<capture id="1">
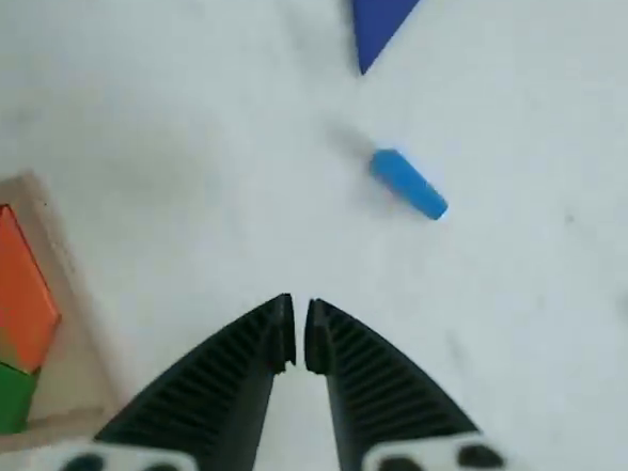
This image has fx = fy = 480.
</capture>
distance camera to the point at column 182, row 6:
172 mm
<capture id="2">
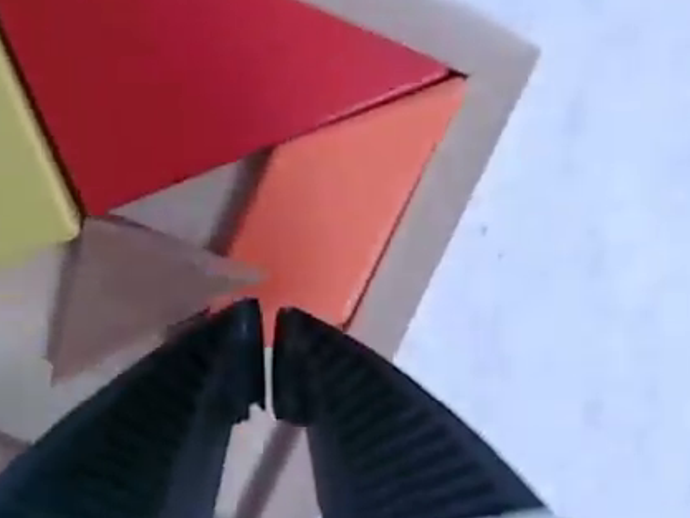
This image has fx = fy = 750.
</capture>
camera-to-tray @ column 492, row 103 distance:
139 mm
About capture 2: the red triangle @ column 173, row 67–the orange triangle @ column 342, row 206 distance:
40 mm
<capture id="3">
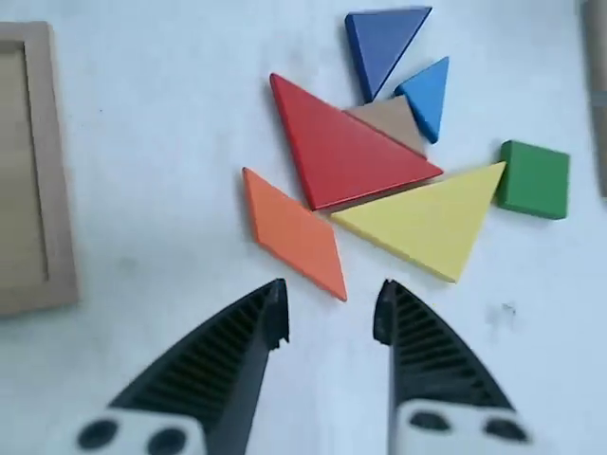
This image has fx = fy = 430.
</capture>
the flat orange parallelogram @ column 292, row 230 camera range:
208 mm
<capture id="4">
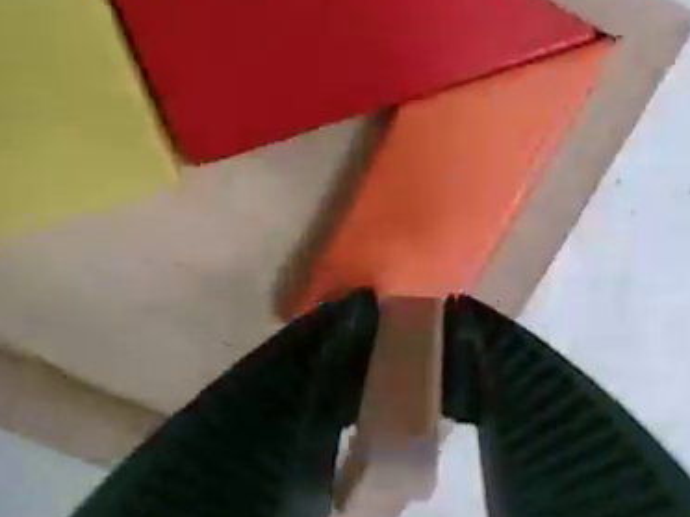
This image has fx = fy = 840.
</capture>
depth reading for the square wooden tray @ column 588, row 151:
145 mm
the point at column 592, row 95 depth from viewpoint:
139 mm
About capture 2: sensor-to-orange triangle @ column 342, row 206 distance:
142 mm
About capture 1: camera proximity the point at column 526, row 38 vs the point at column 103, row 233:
The point at column 526, row 38
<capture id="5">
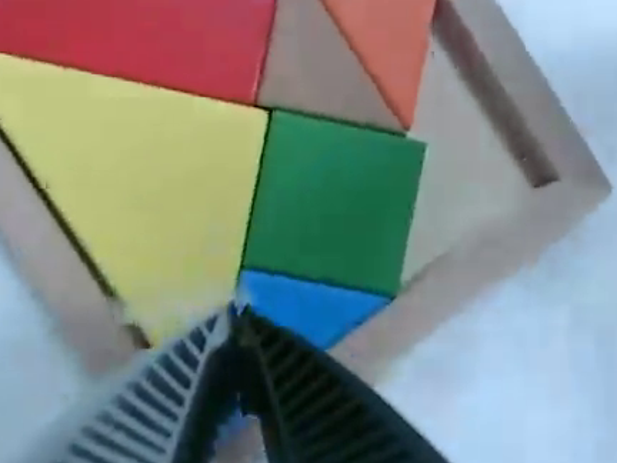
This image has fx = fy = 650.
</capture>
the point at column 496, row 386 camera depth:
151 mm
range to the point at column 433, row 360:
148 mm
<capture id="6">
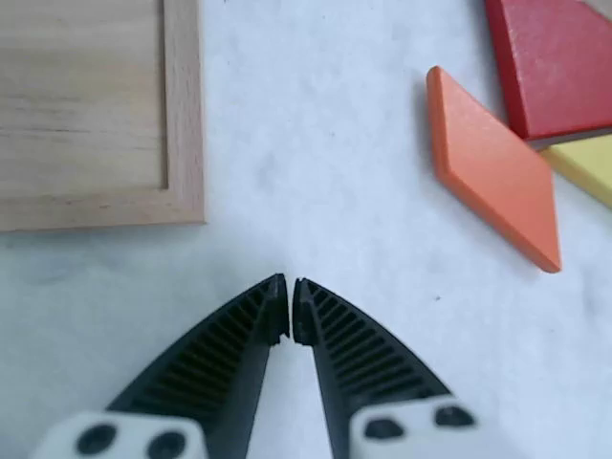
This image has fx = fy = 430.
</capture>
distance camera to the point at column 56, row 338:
140 mm
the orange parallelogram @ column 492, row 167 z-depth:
155 mm
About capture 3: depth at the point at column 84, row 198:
190 mm
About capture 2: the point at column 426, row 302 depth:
158 mm
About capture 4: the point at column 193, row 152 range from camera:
149 mm
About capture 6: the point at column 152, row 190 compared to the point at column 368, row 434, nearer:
The point at column 368, row 434
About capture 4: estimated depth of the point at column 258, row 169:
154 mm
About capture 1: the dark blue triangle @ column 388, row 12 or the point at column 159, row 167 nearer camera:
The dark blue triangle @ column 388, row 12
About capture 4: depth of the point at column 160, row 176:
152 mm
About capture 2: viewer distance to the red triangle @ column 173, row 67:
132 mm
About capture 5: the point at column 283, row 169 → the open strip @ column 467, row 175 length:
42 mm
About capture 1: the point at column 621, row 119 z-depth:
179 mm
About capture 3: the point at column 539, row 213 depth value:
244 mm
